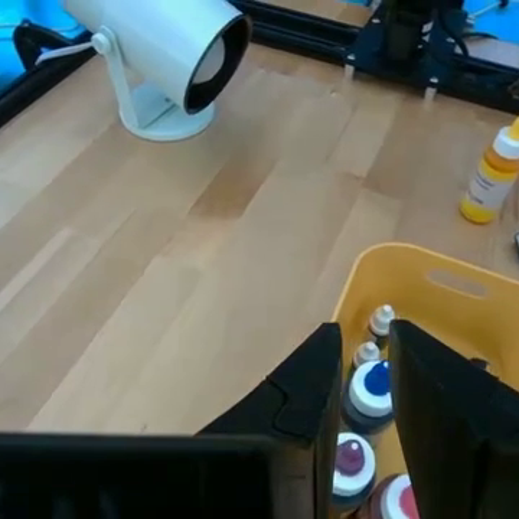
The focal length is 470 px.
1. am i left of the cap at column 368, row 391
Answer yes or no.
Yes
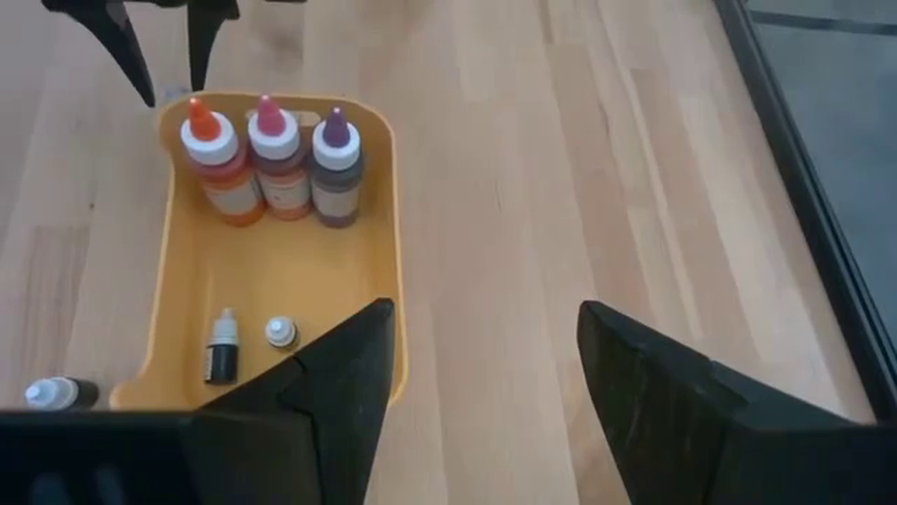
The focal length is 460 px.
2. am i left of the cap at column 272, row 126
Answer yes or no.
No
